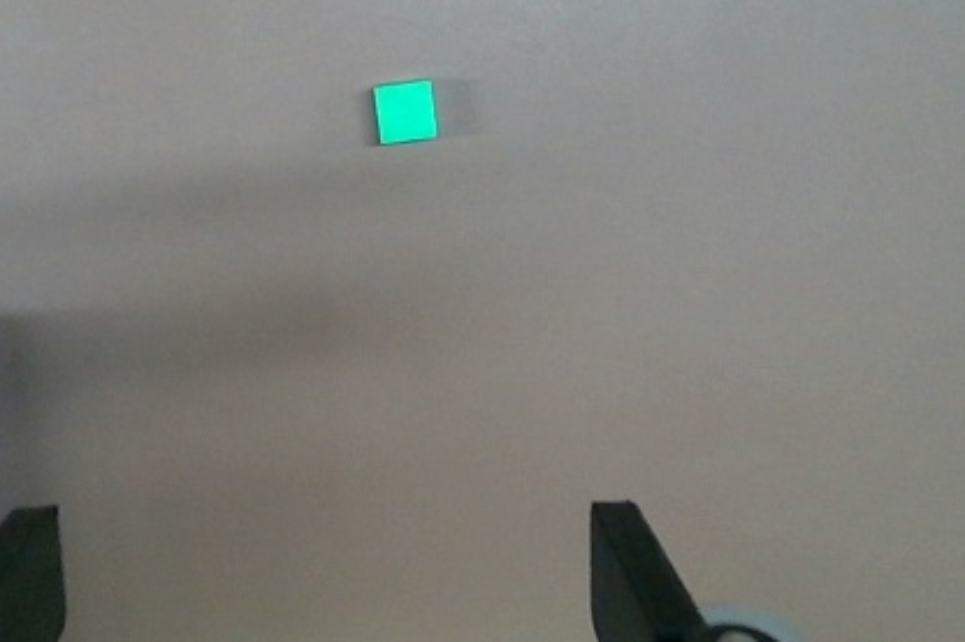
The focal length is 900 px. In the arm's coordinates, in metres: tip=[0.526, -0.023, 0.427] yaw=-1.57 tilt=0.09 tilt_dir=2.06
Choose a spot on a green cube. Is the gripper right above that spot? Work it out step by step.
Green cube: pixel (404, 103)
Spot straight below the gripper: (417, 179)
Error right in the picture: about -0.007 m
Error up in the picture: about 0.052 m
Picture right, in the arm's axes = (cos(yaw), sin(yaw)) = (cos(-1.57), sin(-1.57)) = (0.001, -1.000)
Picture up, in the arm's axes = (-sin(yaw), cos(yaw)) = (1.000, 0.001)
Move = error right * picture right + error up * picture up = -0.007 * (0.001, -1.000) + 0.052 * (1.000, 0.001) = (0.052, 0.007) m
New position = tip + move = (0.526, -0.023) + (0.052, 0.007) = (0.578, -0.016) m
Length of the move = sqrt(0.052^2 + 0.007^2) = 0.052 m
Lined up (within 0.02 m)? 0.052 >= 0.02, so no
